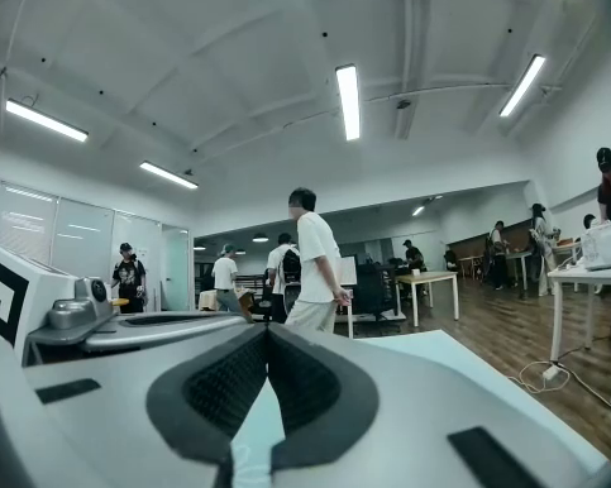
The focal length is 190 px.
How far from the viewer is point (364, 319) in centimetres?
323.0

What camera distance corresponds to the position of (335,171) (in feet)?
11.989

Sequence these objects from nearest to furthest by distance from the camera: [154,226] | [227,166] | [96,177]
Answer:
[96,177] < [154,226] < [227,166]

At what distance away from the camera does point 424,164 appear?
3260 millimetres

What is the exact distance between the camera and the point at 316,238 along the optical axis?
1.251m

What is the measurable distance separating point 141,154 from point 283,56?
125.93 inches

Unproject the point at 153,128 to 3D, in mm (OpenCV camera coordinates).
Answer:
(-2525, -2003, 2285)

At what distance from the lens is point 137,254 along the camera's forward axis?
2836 millimetres

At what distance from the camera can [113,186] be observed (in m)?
2.429

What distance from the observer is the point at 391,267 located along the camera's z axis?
332.5 cm

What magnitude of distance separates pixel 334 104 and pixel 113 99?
3448 mm

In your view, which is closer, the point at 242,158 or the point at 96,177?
the point at 96,177

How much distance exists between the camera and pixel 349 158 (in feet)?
11.796

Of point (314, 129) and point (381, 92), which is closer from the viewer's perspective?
point (381, 92)

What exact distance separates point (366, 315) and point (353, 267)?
4.365 ft

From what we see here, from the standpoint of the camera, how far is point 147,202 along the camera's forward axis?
3.170 m

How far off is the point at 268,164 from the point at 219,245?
295.7cm

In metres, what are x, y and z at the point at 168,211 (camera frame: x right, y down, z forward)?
(-3.163, -0.740, 3.703)

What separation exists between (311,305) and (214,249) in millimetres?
5030

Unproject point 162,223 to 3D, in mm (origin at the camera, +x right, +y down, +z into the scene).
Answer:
(-3160, -443, 3498)

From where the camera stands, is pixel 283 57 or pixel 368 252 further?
pixel 368 252

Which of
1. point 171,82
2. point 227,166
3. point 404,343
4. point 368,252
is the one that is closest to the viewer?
point 404,343

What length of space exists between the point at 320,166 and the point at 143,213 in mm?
3847
